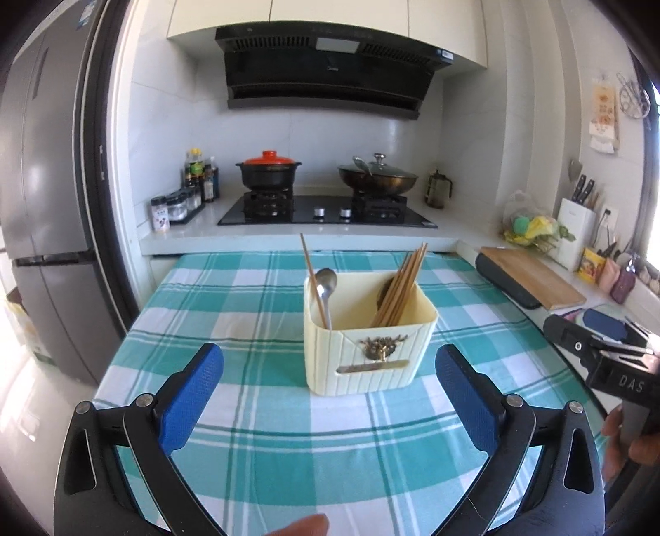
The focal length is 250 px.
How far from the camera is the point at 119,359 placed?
0.312m

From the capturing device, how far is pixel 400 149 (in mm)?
1156

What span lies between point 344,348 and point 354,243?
1.603ft

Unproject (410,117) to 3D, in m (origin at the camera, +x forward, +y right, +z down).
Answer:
(1.008, 0.395, -0.744)

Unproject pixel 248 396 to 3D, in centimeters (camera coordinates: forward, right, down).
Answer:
(31.0, -10.9, 17.0)

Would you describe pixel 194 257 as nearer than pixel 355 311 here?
No

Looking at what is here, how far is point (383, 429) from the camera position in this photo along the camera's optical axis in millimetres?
277

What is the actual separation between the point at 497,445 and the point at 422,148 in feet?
4.557

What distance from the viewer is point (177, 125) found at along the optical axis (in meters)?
0.783

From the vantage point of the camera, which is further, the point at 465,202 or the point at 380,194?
the point at 465,202

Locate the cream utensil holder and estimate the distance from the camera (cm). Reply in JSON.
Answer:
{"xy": [369, 344], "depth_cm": 27.6}

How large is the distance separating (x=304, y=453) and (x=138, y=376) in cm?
28.1

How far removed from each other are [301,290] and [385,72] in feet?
3.182

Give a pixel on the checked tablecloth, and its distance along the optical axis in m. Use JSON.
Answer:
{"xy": [255, 445], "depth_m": 0.246}

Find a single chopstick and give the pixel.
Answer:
[312, 276]

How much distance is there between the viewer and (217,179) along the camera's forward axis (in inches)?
41.82

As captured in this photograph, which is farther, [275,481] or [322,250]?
[322,250]

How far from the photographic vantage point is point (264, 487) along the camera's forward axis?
0.649ft

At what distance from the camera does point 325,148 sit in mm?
1120

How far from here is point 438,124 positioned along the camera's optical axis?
1.103m
